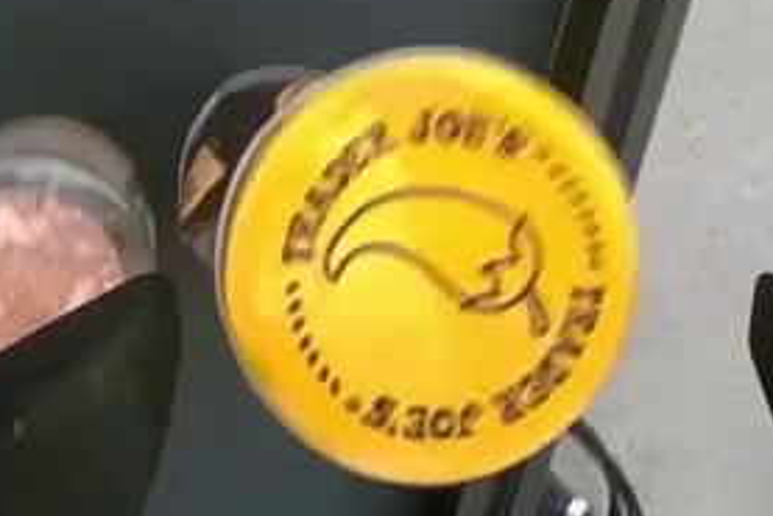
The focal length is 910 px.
Q: Ignore everything else; how wide is the yellow lid?
A: 49 millimeters
Q: Estimate the distance between the camera and the yellow lid.
A: 102 millimeters
